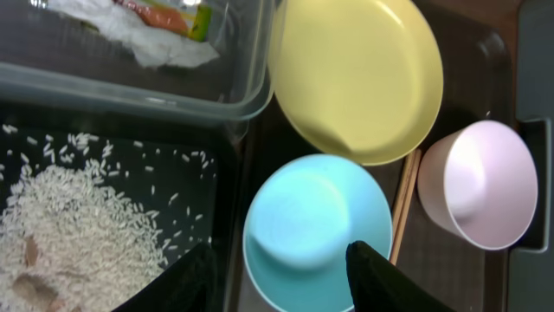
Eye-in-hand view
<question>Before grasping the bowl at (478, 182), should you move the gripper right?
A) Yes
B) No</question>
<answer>A</answer>
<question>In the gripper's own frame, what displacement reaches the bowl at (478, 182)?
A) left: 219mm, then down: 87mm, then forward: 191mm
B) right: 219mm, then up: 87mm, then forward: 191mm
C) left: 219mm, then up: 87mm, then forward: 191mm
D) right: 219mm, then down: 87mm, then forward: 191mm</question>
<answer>D</answer>
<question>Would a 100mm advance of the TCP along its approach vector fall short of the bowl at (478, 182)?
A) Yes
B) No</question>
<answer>A</answer>
